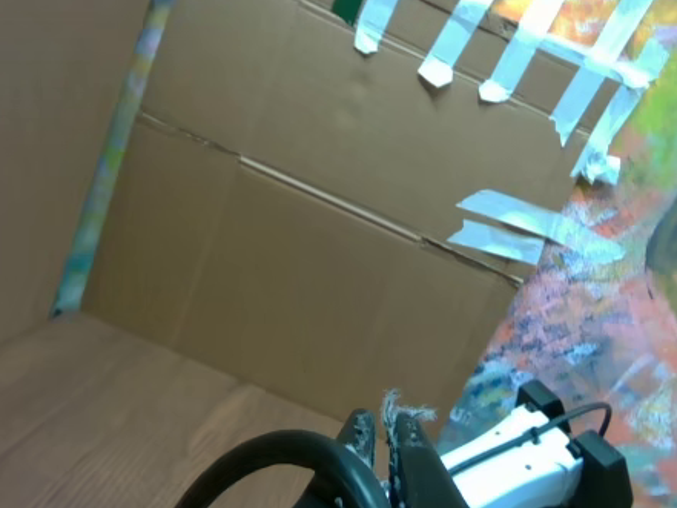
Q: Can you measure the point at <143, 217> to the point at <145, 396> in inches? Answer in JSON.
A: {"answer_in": 13.8}
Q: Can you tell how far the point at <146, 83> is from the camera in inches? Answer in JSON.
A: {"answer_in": 38.4}
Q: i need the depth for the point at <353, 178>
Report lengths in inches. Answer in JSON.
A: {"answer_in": 37.4}
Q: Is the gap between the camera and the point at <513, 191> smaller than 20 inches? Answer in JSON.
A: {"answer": false}
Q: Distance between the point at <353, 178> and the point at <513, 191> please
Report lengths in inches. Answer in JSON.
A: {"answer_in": 11.9}
